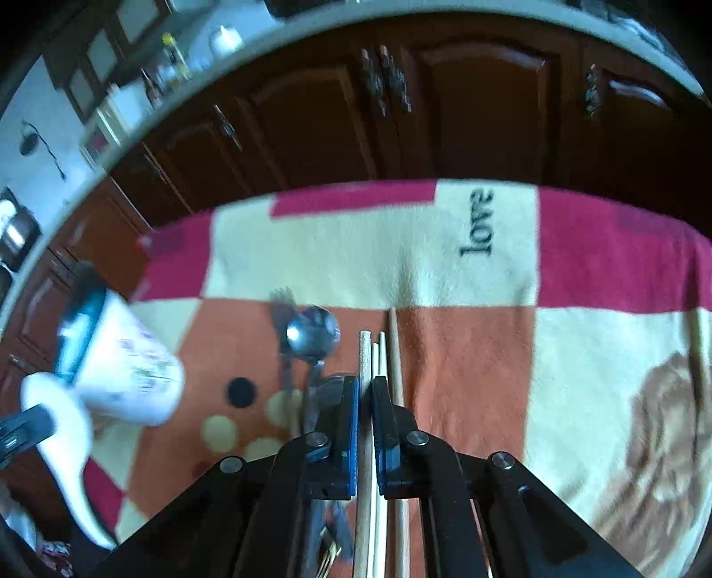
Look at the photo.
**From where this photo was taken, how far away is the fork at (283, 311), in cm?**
about 23.9 centimetres

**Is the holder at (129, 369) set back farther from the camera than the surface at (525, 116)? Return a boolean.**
false

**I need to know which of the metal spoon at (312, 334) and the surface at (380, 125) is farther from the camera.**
the surface at (380, 125)

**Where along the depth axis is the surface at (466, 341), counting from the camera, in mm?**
about 178 millimetres

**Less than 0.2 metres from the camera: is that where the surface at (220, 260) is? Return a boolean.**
false

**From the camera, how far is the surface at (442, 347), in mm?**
about 181 millimetres

